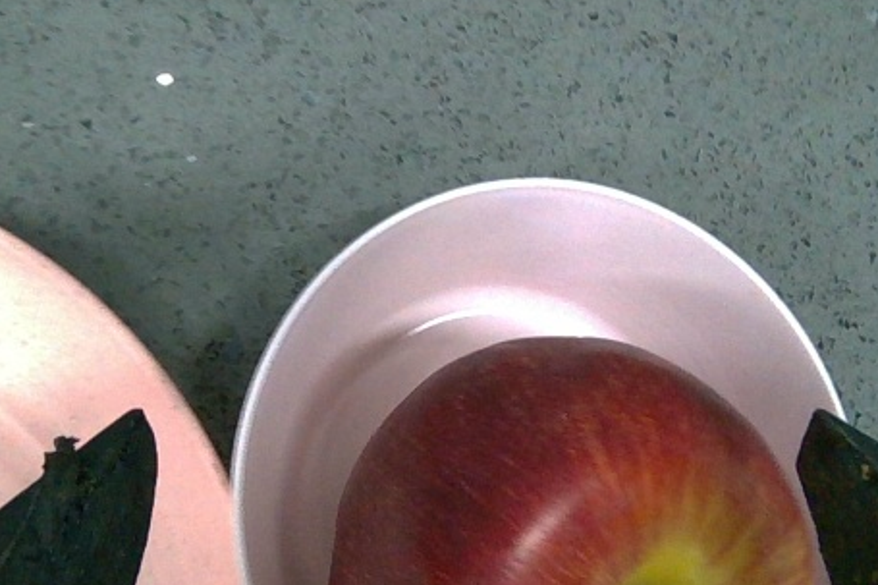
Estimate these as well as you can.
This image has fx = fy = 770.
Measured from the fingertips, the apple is 2.0 centimetres away.
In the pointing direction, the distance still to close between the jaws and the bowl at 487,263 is 7.2 centimetres.
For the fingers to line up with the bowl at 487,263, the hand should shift 1.0 centimetres to the right.
